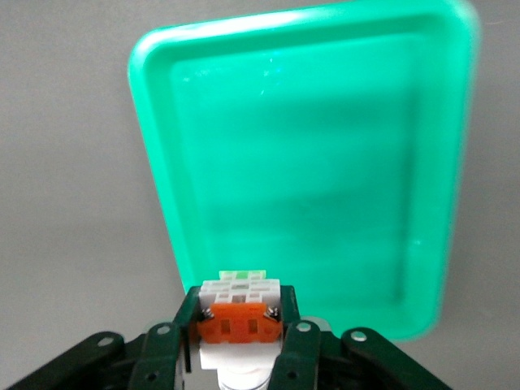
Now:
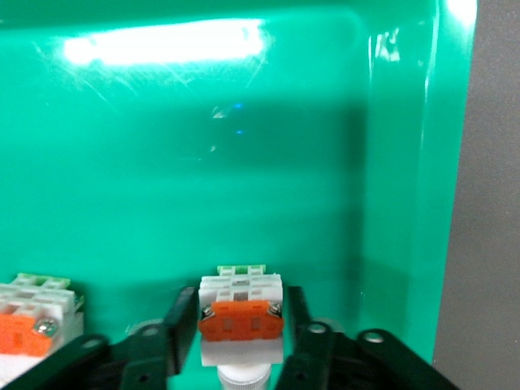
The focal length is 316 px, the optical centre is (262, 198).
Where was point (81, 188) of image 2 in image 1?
[275, 126]
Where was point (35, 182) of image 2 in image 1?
[253, 123]
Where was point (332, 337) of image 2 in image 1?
on the gripper
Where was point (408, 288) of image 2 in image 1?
[441, 172]
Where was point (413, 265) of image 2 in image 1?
[443, 159]
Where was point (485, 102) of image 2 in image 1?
[487, 77]
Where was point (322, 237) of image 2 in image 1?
[395, 152]
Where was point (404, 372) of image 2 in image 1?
on the gripper
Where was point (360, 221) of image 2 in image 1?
[416, 143]
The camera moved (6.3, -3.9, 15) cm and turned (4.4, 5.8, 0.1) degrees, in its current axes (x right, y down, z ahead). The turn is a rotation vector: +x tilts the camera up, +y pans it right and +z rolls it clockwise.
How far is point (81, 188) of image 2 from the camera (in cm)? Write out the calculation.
In image 1: (275, 126)
Lens distortion: small
Without the rotation = (275, 126) rotated by (-4.4, -5.8, -0.1) degrees = (243, 151)
Parallax in x = 243 - 81 = 162 px
Pixels from centre = 243 - 262 = -19 px
Depth = (focal length · move right - pixels from centre · move ahead) / parallax = (316 · 6.3 - (-19) · 15) / 162 = (1990.8 - (-285)) / 162 = 2275.8 / 162 = 14.0 cm
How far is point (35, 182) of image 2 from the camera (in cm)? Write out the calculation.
In image 1: (253, 123)
Lens distortion: small
Without the rotation = (253, 123) rotated by (-4.4, -5.8, -0.1) degrees = (221, 148)
Parallax in x = 221 - 35 = 186 px
Pixels from centre = 221 - 262 = -41 px
Depth = (focal length · move right - pixels from centre · move ahead) / parallax = (316 · 6.3 - (-41) · 15) / 186 = (1990.8 - (-615)) / 186 = 2605.8 / 186 = 14.0 cm
